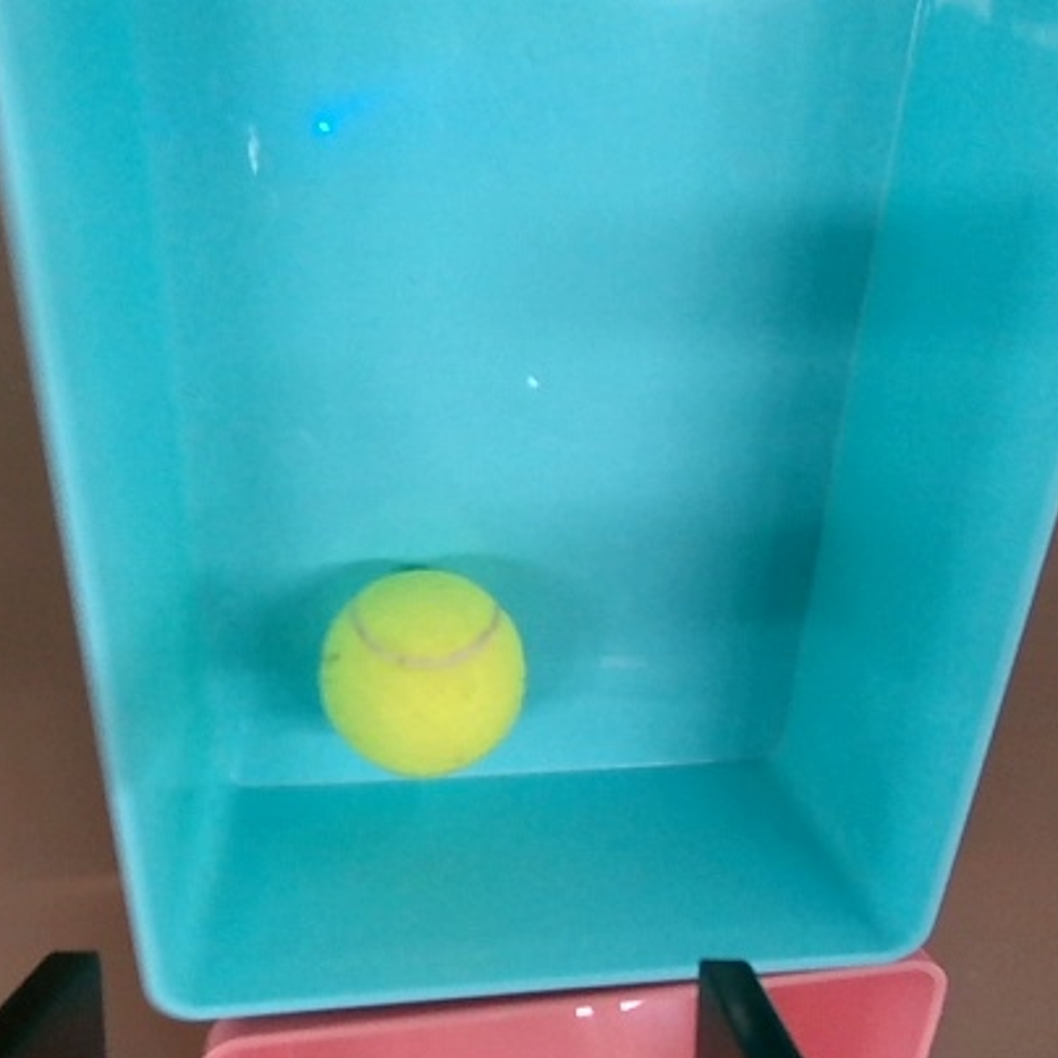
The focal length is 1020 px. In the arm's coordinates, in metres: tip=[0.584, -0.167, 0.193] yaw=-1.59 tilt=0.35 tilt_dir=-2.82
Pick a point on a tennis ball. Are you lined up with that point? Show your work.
Tennis ball: pixel (420, 674)
Where the gripper would land: (370, 593)
Offset right in the picture ≈ 0.012 m
Offset up in the picture ≈ -0.018 m
Picture right, in the arm's axes = (cos(yaw), sin(yaw)) = (cos(-1.59), sin(-1.59)) = (-0.019, -1.000)
Picture up, in the arm's axes = (-sin(yaw), cos(yaw)) = (1.000, -0.019)
Move = offset right * picture right + offset up * picture up = 0.012 * (-0.019, -1.000) + (-0.018) * (1.000, -0.019) = (-0.018, -0.012) m
Goal = tip + move = (0.584, -0.167) + (-0.018, -0.012) = (0.566, -0.179) m
Distance to move = sqrt((-0.018)^2 + (-0.012)^2) = 0.022 m
Lined up (within 0.02 m)? 0.022 >= 0.02, so no
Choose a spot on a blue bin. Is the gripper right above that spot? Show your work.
Blue bin: pixel (1020, 477)
Where the gripper would land: (370, 593)
Offset right in the picture ≈ 0.165 m
Offset up in the picture ≈ 0.044 m
Picture right, in the arm's axes = (cos(yaw), sin(yaw)) = (cos(-1.59), sin(-1.59)) = (-0.019, -1.000)
Picture up, in the arm's axes = (-sin(yaw), cos(yaw)) = (1.000, -0.019)
Move = offset right * picture right + offset up * picture up = 0.165 * (-0.019, -1.000) + 0.044 * (1.000, -0.019) = (0.041, -0.166) m
Goal = tip + move = (0.584, -0.167) + (0.041, -0.166) = (0.625, -0.333) m
Distance to move = sqrt(0.041^2 + (-0.166)^2) = 0.171 m
Lined up (within 0.02 m)? 0.171 >= 0.02, so no
